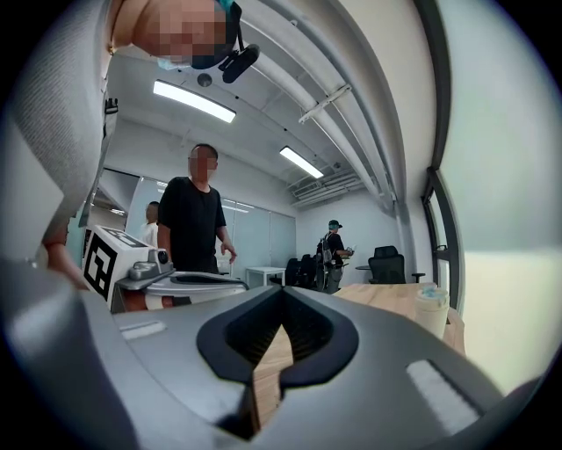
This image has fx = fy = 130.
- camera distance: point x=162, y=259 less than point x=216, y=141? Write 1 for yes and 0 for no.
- 1
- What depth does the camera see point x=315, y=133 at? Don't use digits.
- Two hundred thirty-three centimetres
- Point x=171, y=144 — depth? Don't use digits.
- Two hundred twenty-one centimetres
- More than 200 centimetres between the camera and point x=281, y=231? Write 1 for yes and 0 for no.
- 1
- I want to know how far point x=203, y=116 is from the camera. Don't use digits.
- One hundred ninety-four centimetres
